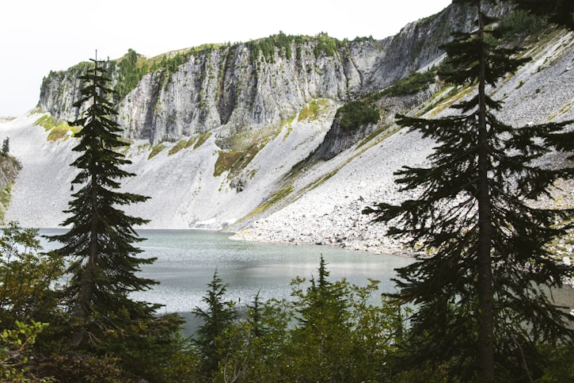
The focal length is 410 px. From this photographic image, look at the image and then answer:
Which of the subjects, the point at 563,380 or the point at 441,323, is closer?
the point at 563,380

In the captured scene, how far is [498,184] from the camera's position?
8.05m

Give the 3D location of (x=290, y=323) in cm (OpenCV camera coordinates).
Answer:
(17, 737, 2297)

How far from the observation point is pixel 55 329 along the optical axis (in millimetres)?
10961

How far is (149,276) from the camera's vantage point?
3702 centimetres

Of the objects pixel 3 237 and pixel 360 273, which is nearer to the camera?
pixel 3 237

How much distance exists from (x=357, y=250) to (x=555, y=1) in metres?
46.4

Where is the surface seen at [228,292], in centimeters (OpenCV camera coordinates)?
(-427, 728, 2908)

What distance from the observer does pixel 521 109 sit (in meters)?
58.8

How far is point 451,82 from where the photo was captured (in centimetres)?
956

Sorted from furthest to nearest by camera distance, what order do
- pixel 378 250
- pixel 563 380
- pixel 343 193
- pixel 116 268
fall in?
pixel 343 193 > pixel 378 250 > pixel 116 268 > pixel 563 380

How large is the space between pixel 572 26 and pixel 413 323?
7477mm

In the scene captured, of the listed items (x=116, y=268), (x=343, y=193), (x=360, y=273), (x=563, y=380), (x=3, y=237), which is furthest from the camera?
(x=343, y=193)

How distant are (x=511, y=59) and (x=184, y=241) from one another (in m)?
68.8

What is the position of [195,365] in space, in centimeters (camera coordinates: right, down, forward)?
(-257, 486, 1132)

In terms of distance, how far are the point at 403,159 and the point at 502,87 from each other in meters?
21.5

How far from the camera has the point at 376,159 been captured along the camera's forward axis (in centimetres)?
7363

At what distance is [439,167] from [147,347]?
1130 cm

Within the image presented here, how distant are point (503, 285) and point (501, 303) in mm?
744

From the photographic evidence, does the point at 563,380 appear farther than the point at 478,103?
No

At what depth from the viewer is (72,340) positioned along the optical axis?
39.3 feet

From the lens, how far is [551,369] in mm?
6039

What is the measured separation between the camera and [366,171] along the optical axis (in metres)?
71.4
